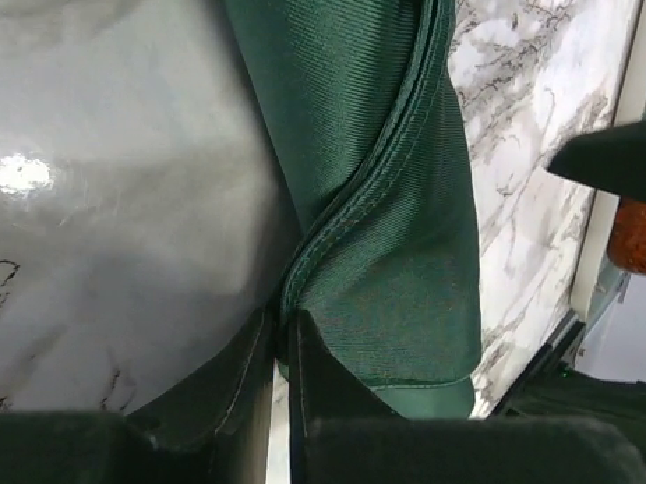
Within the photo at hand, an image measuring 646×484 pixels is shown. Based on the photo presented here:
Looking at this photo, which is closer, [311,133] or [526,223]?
[311,133]

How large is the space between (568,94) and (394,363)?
0.217 m

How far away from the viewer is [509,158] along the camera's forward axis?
0.884 feet

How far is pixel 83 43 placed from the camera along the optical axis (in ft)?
0.296

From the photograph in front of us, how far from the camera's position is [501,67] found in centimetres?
22.9

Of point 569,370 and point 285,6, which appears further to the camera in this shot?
point 569,370

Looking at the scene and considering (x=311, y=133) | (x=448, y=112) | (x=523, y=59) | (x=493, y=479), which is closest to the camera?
(x=493, y=479)

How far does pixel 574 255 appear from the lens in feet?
1.520

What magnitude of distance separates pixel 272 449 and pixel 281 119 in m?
0.114

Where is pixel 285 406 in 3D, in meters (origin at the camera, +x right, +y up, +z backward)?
(-0.012, -0.053, -0.175)

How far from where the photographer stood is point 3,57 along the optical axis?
8.1 cm

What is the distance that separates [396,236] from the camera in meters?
0.136

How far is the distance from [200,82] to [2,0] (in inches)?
1.56

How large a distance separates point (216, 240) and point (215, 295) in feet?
0.047

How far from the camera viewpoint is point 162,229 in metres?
0.115

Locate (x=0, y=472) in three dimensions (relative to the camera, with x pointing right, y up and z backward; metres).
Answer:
(-0.019, -0.014, -0.031)

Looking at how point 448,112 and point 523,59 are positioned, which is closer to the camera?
point 448,112

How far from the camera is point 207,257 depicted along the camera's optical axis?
5.04 inches

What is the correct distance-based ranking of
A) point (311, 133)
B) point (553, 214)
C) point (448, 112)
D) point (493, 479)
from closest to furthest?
point (493, 479) → point (311, 133) → point (448, 112) → point (553, 214)

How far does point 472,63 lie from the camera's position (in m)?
0.207

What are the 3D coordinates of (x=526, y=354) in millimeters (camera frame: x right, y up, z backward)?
(163, -91, -441)

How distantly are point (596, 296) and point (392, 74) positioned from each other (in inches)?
20.18

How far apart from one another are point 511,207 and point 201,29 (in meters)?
0.226
